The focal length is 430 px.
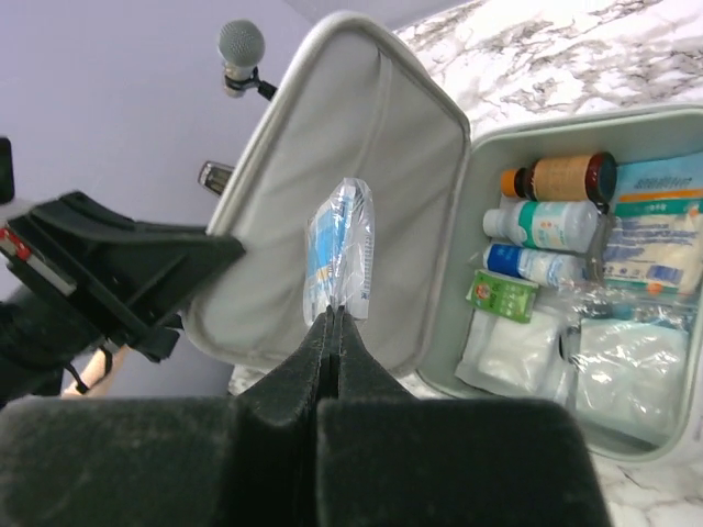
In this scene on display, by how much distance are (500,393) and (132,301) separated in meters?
0.320

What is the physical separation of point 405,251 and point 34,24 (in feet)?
1.992

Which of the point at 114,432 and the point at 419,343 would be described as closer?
the point at 114,432

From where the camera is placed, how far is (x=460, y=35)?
2.014 ft

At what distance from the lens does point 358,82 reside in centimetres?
27.9

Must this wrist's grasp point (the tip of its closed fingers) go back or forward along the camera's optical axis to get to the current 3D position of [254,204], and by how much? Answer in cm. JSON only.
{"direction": "forward", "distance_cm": 12.0}

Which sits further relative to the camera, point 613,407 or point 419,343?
point 419,343

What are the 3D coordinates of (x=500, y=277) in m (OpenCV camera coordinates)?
(0.140, 0.011, 0.414)

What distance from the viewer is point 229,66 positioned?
48.3cm

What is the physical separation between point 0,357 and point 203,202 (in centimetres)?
53.8

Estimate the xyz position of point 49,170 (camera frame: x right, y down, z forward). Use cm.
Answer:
(-44.3, -13.8, 61.9)

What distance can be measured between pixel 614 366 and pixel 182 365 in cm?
70.4

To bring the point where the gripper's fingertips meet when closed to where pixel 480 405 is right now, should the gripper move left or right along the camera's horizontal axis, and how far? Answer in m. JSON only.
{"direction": "right", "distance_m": 0.016}

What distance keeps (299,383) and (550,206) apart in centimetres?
36.3

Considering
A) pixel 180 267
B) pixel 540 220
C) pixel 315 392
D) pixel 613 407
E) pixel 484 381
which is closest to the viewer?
pixel 315 392

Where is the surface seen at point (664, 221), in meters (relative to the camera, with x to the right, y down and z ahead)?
(0.243, -0.035, 0.334)

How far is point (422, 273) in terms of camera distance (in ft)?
1.343

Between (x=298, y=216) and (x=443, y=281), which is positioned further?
(x=443, y=281)

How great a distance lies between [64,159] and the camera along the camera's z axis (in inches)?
24.68

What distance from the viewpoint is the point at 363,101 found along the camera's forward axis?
0.941 feet

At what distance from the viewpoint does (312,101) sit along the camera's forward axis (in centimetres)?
26.2

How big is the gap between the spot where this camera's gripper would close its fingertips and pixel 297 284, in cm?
15.6

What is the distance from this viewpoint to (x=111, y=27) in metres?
0.632

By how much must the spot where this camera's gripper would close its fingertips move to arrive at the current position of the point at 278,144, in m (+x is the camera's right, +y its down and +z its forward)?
(-0.040, -0.093, 0.112)

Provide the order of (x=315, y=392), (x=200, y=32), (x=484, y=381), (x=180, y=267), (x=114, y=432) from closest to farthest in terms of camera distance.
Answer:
(x=114, y=432) → (x=315, y=392) → (x=180, y=267) → (x=484, y=381) → (x=200, y=32)

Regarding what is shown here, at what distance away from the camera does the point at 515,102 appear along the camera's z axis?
51.0 cm

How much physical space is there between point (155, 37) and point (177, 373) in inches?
22.37
